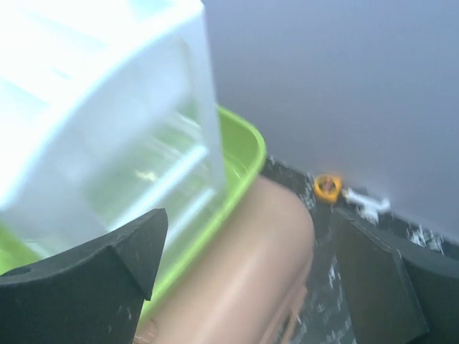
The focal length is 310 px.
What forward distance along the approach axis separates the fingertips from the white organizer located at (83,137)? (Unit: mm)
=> 47 mm
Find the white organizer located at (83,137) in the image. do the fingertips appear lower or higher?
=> lower
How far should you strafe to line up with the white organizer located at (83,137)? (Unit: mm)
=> left: 92 mm
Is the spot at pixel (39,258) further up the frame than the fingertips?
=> no
